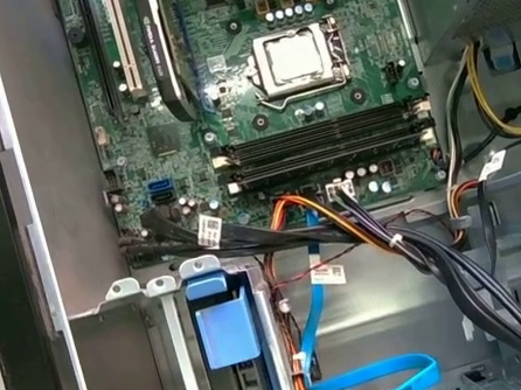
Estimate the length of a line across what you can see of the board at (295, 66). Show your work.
True size ≈ 24.6 cm
Opposite edges: (87, 106), (411, 44)
Size in pixels = sqrt((411 - 87)^2 + (106 - 44)^2) = 330 px
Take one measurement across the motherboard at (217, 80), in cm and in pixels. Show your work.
True size ≈ 24.6 cm
Opposite edges: (86, 105), (411, 45)
Size in pixels = sqrt((411 - 86)^2 + (105 - 45)^2) = 330 px
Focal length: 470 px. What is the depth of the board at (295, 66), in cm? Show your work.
Distance from the camera = focal length * true size / size in pixels = 470 * 24.6 / 330 = 35.0 cm
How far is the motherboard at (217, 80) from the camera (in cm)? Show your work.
Distance from the camera = focal length * true size / size in pixels = 470 * 24.6 / 330 = 35.0 cm
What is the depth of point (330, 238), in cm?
29.0
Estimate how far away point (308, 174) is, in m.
0.338
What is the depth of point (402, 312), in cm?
36.1
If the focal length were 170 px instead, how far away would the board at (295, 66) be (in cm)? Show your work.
Distance from the camera = focal length * true size / size in pixels = 170 * 24.6 / 330 = 12.7 cm
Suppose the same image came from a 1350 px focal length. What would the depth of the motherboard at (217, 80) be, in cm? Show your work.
Distance from the camera = focal length * true size / size in pixels = 1350 * 24.6 / 330 = 100.6 cm
